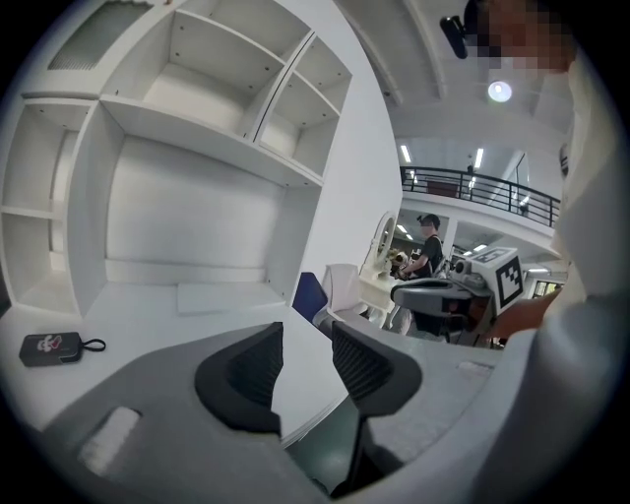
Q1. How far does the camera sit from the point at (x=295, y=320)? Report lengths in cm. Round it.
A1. 53

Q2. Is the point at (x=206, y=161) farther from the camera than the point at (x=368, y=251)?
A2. nope

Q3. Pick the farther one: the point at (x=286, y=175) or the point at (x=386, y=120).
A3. point at (x=386, y=120)

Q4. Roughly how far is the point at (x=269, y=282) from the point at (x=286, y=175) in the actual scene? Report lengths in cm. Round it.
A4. 50

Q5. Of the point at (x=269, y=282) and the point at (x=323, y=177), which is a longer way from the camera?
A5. point at (x=269, y=282)

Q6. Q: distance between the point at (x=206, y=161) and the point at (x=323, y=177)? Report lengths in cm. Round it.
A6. 45

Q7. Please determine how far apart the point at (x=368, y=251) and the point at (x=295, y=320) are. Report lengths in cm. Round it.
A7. 132

